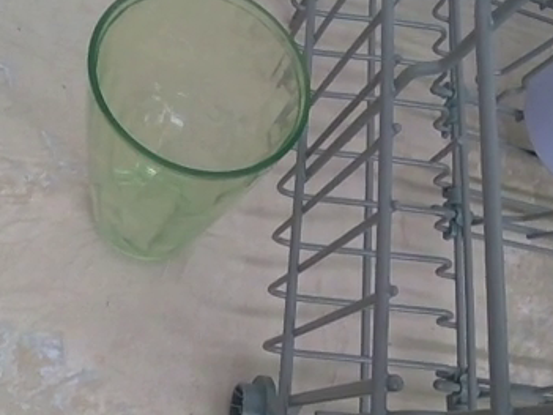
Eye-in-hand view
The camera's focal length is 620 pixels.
depth from camera for point x=300, y=10
Give it in centimeters.
=> 42.7
How far away does point x=415, y=224 sit from the point where this was shot? Give it in centimeters.
=> 40.2
When you look at this picture and think about how far things are from the camera, which would you say is nearer, point x=216, y=390 or point x=161, y=41?
=> point x=161, y=41
Quick one: depth of point x=222, y=95? Give it in centimeters.
=> 27.8
how far is it point x=52, y=133 to point x=216, y=390
Give it in centimeters.
=> 17.0
Which is closer to the camera if you compare point x=295, y=224 and point x=52, y=133?
=> point x=295, y=224
